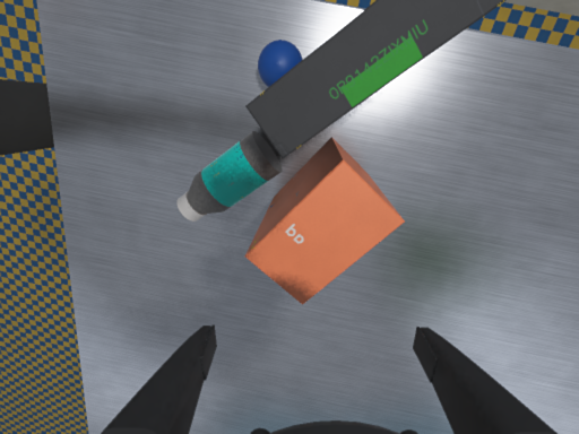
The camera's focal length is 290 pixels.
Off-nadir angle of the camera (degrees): 22 degrees
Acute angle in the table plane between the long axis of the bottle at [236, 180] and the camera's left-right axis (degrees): 35 degrees
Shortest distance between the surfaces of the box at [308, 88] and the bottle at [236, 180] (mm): 32 mm
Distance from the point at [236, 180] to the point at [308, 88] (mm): 145 mm
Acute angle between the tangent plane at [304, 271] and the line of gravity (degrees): 90 degrees
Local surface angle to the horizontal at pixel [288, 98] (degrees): 0 degrees
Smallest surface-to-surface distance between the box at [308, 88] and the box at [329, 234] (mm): 21 mm
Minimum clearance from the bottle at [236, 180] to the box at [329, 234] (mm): 13 mm
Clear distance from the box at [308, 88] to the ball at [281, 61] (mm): 6 mm
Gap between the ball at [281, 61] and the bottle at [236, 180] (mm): 40 mm
